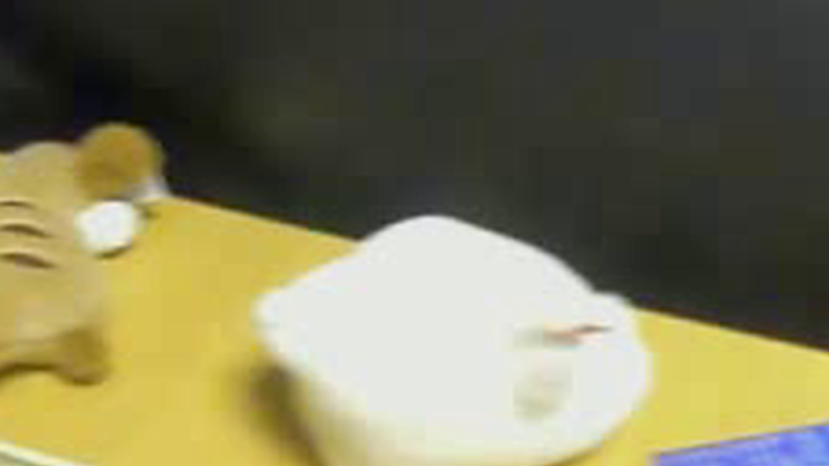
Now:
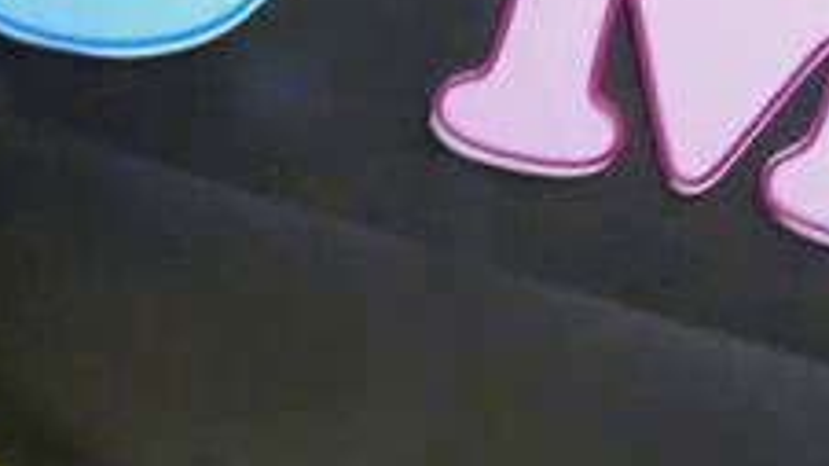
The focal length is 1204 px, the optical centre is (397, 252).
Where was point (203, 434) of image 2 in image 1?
[425, 133]
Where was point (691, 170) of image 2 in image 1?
out of view
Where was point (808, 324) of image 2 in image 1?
out of view
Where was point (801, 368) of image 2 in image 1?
out of view
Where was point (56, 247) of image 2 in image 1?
out of view
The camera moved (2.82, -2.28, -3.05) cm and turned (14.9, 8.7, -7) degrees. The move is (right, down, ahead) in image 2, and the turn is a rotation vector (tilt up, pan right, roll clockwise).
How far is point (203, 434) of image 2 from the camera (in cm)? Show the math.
Match in image 1: (425, 133)
Lens distortion: too large to triangulate
Depth by eye ≈ 86.1 cm
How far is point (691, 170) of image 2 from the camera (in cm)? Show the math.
Match in image 1: out of view, so can't triangulate
Depth by eye ≈ 73.4 cm
